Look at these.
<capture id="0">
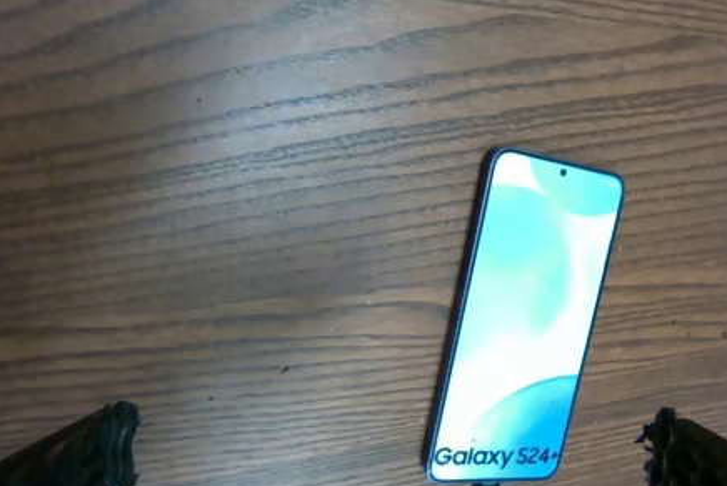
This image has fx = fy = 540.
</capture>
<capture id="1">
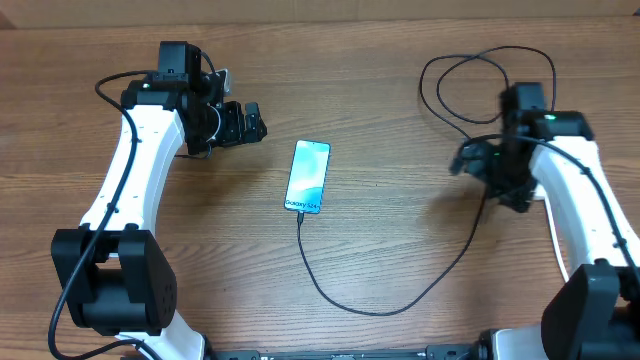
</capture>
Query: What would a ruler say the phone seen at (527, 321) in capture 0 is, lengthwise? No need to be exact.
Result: 6 inches.
